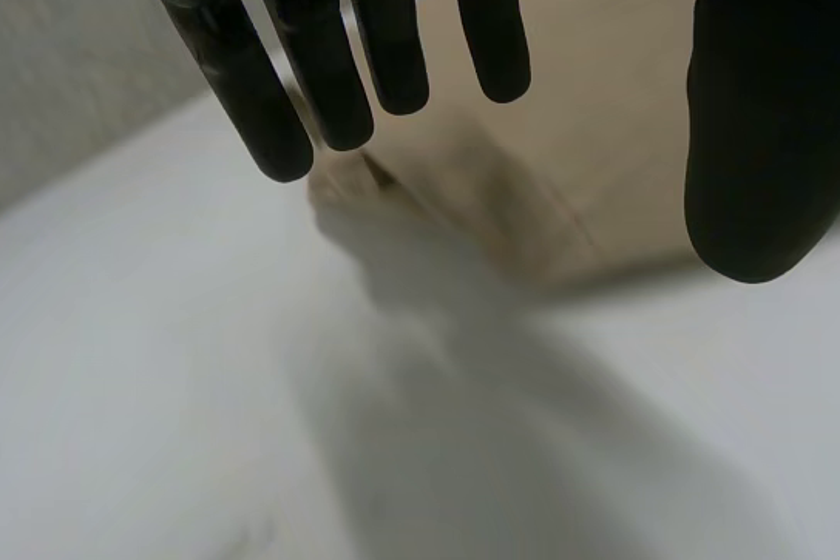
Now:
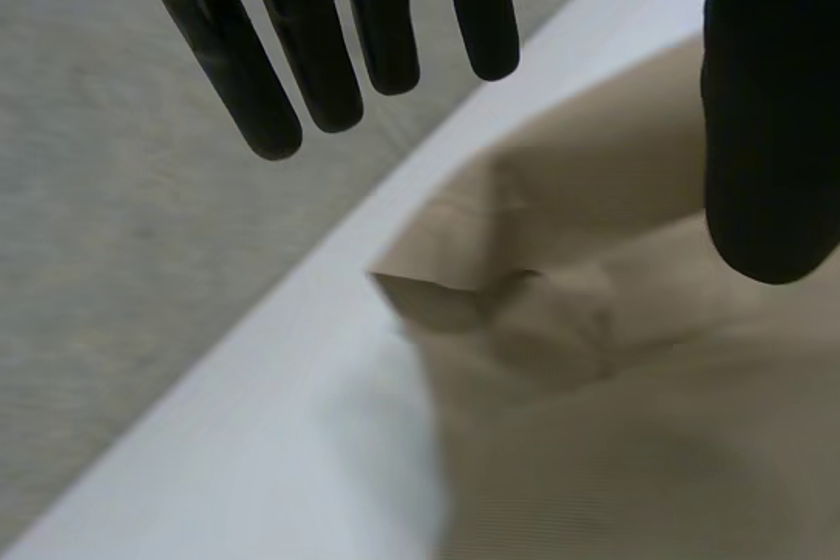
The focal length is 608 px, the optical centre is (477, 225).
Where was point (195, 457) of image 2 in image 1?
[166, 163]
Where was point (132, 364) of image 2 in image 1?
[131, 97]
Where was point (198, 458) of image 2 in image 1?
[168, 164]
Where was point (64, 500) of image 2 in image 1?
[75, 174]
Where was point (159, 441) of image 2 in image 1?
[144, 151]
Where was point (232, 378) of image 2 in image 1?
[199, 124]
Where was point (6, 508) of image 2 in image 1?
[38, 168]
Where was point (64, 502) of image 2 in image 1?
[75, 175]
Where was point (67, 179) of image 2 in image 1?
out of view
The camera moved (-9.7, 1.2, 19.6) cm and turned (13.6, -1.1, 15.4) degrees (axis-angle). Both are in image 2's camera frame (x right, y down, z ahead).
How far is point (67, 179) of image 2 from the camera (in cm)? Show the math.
In image 1: out of view, so can't triangulate
Depth by eye ≈ 42.3 cm
